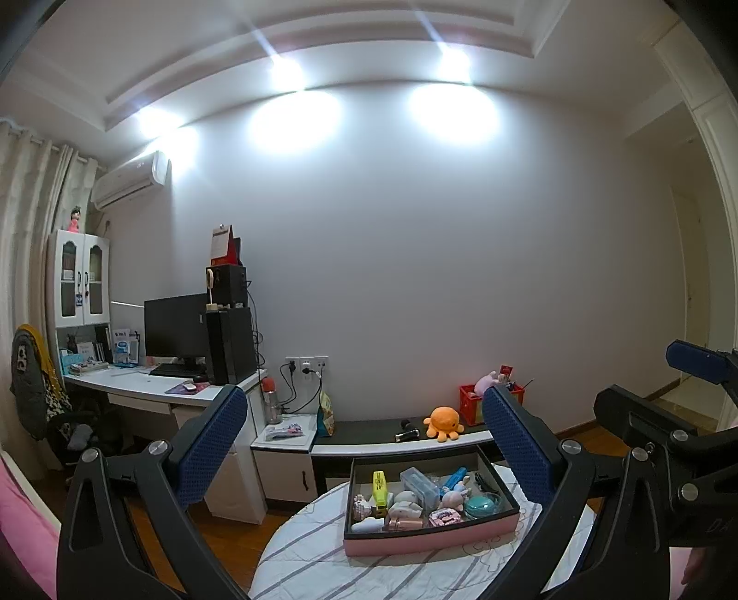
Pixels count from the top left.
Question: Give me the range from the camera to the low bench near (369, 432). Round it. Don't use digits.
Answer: One hundred thirty-seven centimetres.

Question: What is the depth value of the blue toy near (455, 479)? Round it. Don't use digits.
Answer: Forty-eight centimetres.

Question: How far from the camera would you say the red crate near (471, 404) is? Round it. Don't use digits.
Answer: One hundred thirty-two centimetres.

